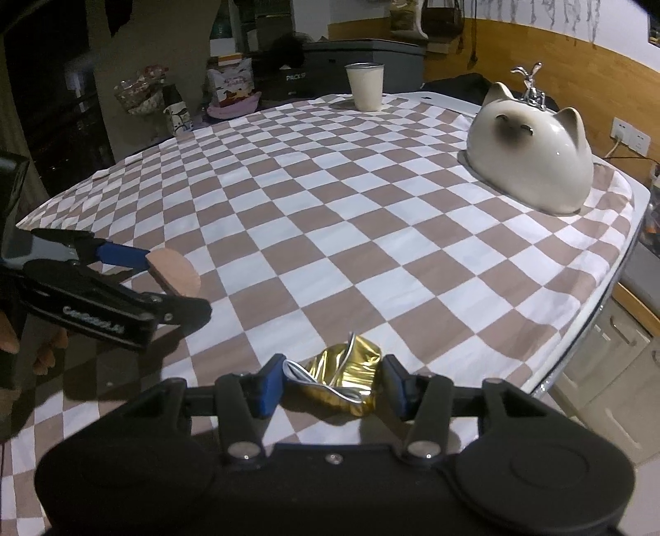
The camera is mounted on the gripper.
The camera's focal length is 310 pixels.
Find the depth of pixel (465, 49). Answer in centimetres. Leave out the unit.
102.6
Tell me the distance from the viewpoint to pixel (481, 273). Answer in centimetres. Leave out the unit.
21.0
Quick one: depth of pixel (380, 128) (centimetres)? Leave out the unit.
45.8
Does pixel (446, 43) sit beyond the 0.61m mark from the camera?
yes
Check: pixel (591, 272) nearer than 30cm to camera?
yes
